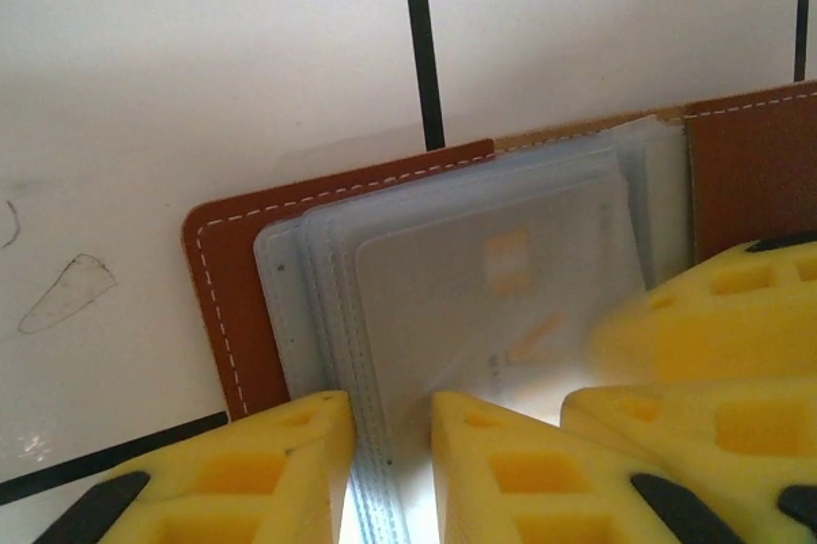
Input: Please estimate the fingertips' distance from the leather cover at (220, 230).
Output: 4.3cm
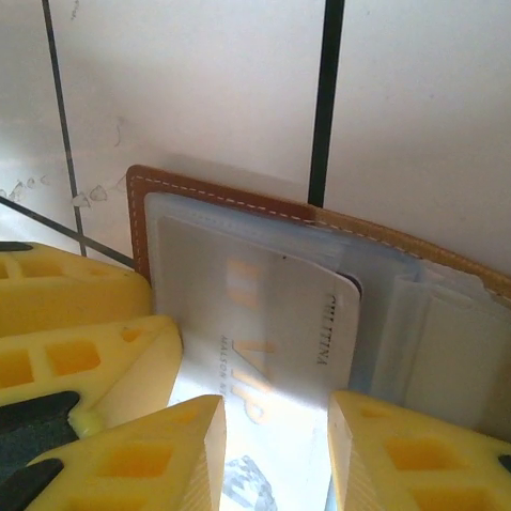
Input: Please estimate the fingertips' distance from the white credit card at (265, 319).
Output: 2.1cm
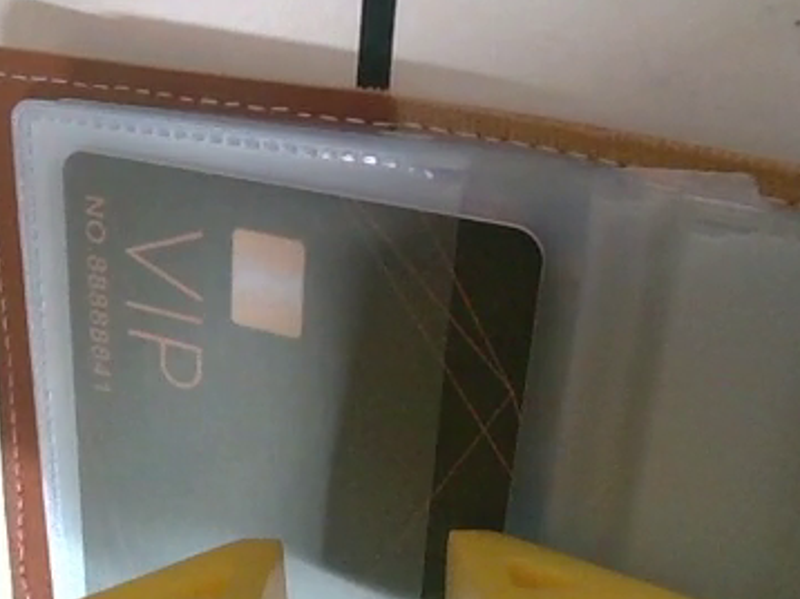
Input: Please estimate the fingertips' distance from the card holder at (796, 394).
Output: 4.7cm
